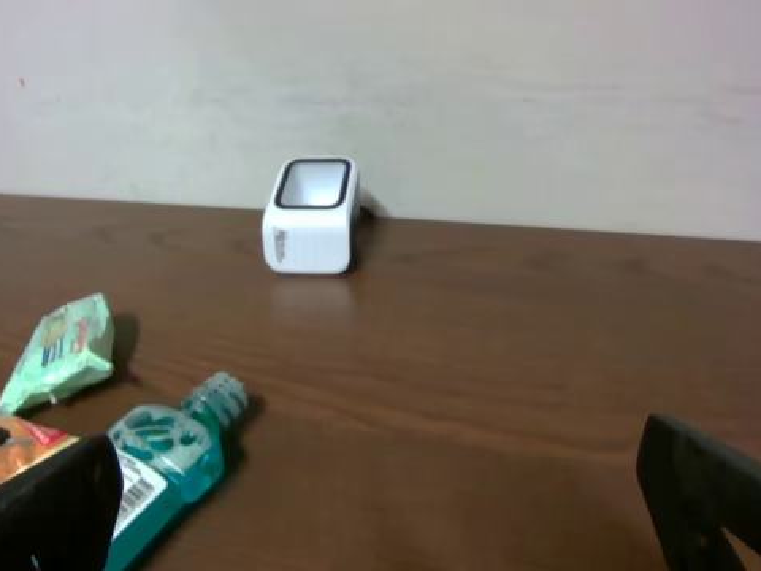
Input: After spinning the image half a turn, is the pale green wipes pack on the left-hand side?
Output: no
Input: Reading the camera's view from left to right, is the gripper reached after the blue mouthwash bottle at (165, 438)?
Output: yes
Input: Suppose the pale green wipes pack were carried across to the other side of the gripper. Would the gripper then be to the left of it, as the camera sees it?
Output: yes
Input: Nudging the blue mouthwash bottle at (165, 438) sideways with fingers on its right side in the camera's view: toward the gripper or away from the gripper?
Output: away from the gripper
